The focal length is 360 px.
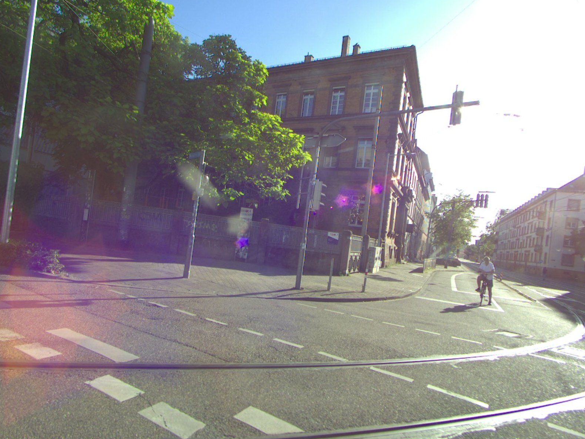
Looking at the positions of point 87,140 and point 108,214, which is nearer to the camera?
point 87,140

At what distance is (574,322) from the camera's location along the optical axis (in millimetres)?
11889

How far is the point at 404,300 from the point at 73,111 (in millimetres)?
13115

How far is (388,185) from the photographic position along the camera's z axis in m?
26.9

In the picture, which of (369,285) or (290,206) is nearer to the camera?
(369,285)

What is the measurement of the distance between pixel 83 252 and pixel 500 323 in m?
13.1

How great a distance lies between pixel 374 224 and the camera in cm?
2721

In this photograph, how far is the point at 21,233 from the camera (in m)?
15.5

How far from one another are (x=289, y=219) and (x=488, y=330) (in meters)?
23.1

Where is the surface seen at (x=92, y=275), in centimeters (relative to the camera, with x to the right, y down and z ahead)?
(-489, 133, 874)

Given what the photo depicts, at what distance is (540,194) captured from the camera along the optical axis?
79.9 meters

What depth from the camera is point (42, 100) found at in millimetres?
11683

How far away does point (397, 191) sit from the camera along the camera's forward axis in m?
29.9

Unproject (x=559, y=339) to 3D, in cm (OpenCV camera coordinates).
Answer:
(615, 266, 857)

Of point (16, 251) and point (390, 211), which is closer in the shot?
point (16, 251)

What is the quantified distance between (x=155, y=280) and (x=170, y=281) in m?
0.37

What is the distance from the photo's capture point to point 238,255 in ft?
48.9

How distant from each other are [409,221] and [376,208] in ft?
50.9

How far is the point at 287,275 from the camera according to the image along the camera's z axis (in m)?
13.6

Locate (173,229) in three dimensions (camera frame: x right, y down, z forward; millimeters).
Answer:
(-4857, 385, 14687)

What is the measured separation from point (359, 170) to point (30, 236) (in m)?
21.2

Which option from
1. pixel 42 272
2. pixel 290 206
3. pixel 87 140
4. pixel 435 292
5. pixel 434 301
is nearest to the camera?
pixel 42 272

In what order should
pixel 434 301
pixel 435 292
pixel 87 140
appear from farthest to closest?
pixel 435 292 > pixel 434 301 > pixel 87 140
